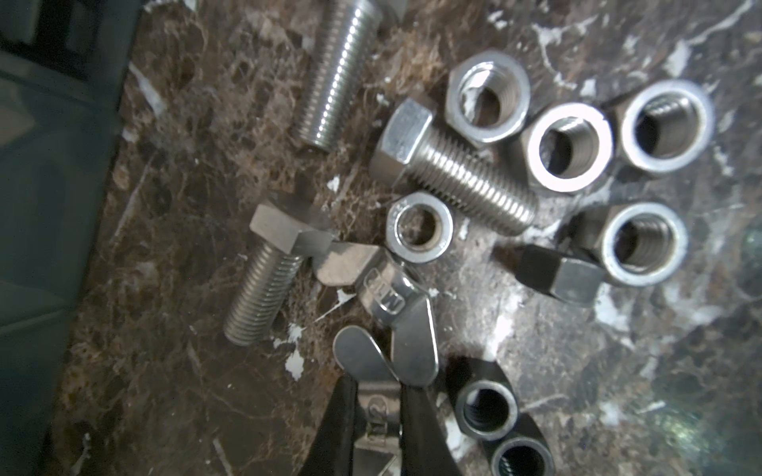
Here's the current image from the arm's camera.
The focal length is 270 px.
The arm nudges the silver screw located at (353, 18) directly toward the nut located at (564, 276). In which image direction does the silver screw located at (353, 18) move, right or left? Right.
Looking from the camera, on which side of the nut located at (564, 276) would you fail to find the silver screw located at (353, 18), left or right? Right.
